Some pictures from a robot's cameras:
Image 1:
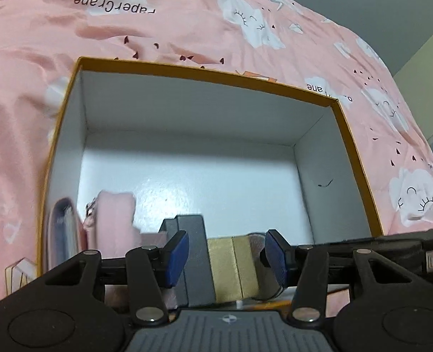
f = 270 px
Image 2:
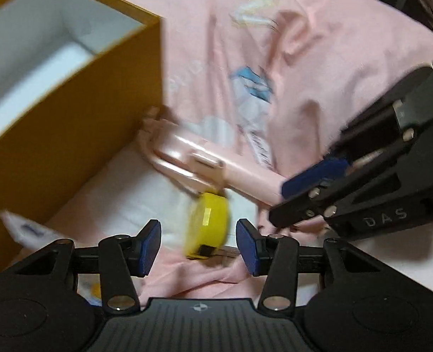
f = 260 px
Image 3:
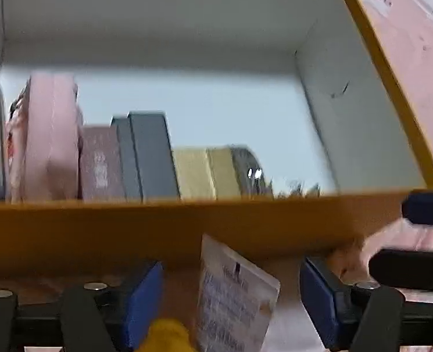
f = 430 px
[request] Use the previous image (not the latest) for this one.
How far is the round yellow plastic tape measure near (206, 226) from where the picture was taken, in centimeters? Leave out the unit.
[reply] 19.2
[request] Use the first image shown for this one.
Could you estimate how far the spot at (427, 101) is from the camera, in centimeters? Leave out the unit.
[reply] 167.5
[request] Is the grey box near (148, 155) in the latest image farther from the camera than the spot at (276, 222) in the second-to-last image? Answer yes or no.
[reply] Yes
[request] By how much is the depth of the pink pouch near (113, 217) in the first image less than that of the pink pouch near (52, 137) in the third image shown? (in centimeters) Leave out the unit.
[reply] 3.6
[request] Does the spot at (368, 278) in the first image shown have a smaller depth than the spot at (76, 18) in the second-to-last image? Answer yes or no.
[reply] Yes
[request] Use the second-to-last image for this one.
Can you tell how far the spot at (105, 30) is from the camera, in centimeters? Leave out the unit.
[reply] 22.7
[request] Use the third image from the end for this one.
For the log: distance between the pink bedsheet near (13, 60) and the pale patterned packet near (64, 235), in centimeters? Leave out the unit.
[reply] 23.2
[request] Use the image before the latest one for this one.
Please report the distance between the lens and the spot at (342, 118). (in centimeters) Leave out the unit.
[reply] 19.2
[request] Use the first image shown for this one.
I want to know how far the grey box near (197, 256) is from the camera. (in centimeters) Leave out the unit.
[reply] 21.0
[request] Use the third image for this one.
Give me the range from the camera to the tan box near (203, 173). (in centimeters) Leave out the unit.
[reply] 28.1
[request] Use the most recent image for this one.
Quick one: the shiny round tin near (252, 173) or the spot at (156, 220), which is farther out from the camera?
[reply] shiny round tin near (252, 173)
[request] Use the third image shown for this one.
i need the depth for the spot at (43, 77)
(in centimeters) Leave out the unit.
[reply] 20.1
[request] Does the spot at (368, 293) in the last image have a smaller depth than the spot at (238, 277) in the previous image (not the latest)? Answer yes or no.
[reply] Yes
